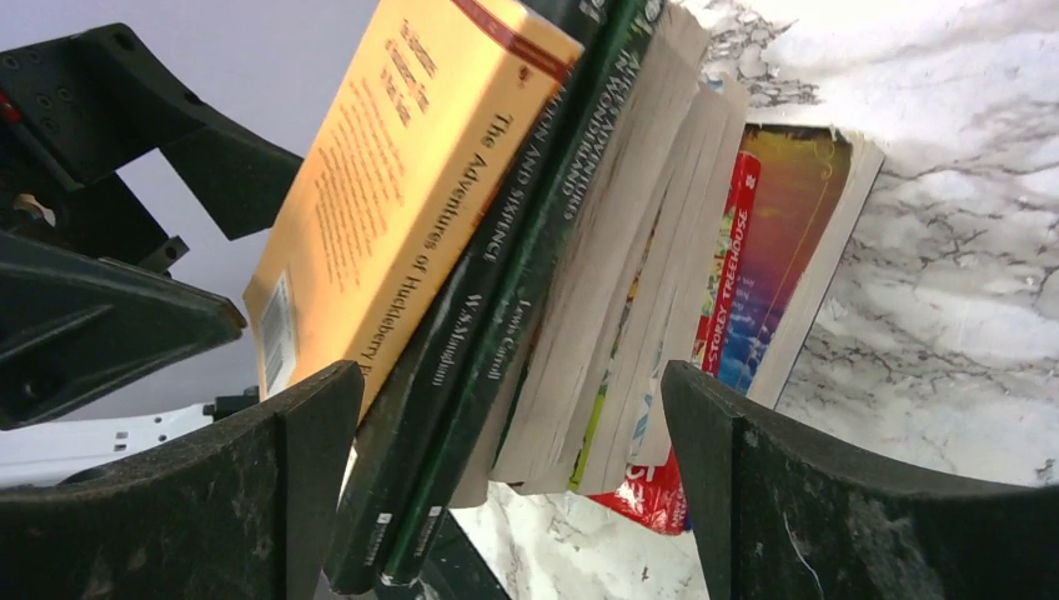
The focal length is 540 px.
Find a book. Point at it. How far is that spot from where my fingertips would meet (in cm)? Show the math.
Where the fingertips would meet: pixel (508, 370), depth ≈ 14.9 cm
Book: pixel (616, 55), depth ≈ 15.8 cm
Ahead = object depth - fingertip depth = 15.8 - 14.9 = 0.9 cm
Right of the fingertips ≈ 3.1 cm
Down from the fingertips ≈ -9.1 cm
Total distance = √(ahead² + right² + down²) = √(0.9² + 3.1² + (-9.1)²) = 9.7 cm
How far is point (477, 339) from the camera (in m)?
0.176
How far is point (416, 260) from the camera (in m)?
0.156
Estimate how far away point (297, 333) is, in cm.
19.8
